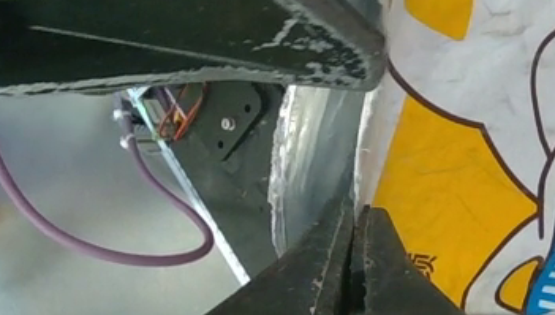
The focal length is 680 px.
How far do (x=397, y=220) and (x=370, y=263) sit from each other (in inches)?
2.11

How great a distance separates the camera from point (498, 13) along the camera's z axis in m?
0.144

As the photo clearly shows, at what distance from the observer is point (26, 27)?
0.139 m

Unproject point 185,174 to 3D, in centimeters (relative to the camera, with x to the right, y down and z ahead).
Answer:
(-7.2, 1.4, 57.5)

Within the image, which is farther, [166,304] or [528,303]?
[166,304]

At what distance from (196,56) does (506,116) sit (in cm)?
7.3

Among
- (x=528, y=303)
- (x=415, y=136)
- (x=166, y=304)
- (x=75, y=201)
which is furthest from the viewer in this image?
(x=75, y=201)

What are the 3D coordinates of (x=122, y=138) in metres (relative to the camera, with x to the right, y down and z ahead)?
(-0.134, -0.018, 0.631)

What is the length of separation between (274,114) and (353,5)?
1.208 feet

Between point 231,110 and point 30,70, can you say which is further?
point 231,110

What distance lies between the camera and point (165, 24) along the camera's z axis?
0.131m

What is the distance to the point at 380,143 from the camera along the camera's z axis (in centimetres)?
14.8

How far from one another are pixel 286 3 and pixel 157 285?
518mm

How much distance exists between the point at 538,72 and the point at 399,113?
36mm

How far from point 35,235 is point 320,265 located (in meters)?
0.684

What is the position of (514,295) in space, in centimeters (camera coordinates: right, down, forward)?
(6.2, 3.6, 17.2)

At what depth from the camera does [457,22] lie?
5.62 inches

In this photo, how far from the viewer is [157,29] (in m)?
0.132

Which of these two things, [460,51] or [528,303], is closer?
[460,51]

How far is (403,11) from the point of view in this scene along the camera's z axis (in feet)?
0.455

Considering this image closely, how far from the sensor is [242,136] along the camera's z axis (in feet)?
1.714

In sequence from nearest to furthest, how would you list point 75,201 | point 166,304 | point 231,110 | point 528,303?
point 528,303 → point 231,110 → point 166,304 → point 75,201

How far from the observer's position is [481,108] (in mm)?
152
